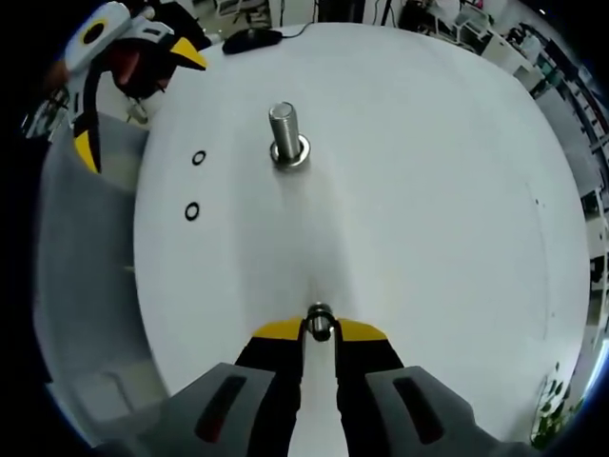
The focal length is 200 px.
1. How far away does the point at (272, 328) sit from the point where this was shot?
3.5 inches
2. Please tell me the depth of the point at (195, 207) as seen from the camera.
6.9 inches
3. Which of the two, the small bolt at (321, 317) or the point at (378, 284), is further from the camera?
the point at (378, 284)
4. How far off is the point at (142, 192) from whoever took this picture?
7.2 inches
